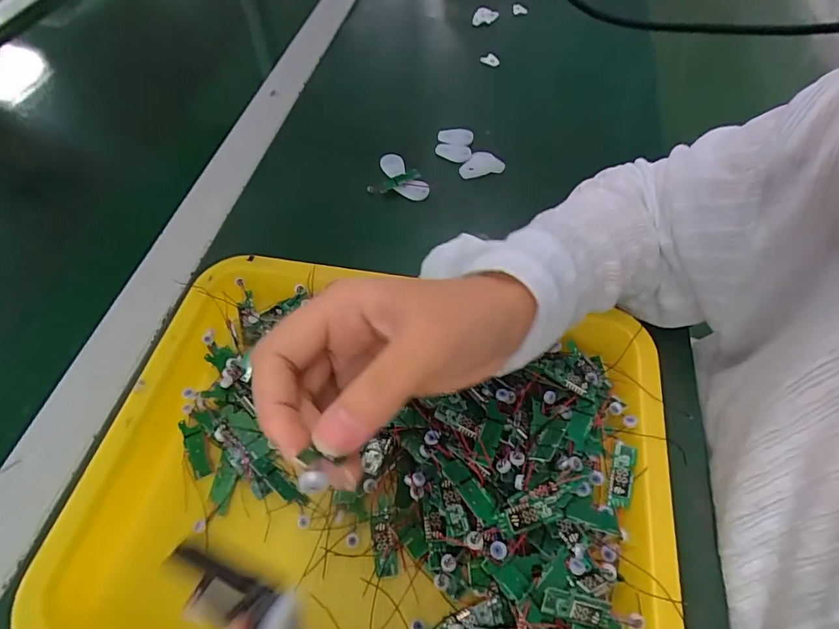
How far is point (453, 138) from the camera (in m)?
0.470
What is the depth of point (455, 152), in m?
0.463
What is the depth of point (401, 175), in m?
0.439
